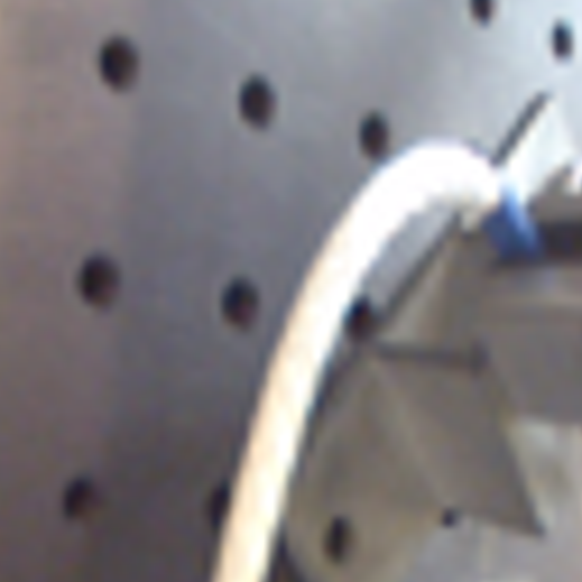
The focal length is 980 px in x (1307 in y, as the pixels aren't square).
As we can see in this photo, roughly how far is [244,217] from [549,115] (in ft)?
0.23

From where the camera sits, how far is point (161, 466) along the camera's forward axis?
0.481ft

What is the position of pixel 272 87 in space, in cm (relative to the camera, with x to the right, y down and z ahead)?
(-0.3, -2.5, 15.7)

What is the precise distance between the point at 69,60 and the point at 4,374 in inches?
1.38

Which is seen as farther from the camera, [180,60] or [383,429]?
[383,429]

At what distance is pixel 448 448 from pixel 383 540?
0.02 metres

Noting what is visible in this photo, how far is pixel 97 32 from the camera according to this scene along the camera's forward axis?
0.455ft

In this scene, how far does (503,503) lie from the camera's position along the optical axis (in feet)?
0.52

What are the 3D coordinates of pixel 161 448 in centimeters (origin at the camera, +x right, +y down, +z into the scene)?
(-2.0, 1.8, 14.6)

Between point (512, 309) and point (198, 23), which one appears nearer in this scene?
point (512, 309)

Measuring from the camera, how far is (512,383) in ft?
0.43

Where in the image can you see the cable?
(263, 494)

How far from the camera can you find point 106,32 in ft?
0.46

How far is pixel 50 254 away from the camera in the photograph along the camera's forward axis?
5.34 inches

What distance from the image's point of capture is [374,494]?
0.546 ft

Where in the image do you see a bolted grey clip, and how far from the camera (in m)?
[411, 494], 0.171 m

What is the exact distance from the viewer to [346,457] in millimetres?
163

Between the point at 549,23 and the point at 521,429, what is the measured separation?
0.07 metres
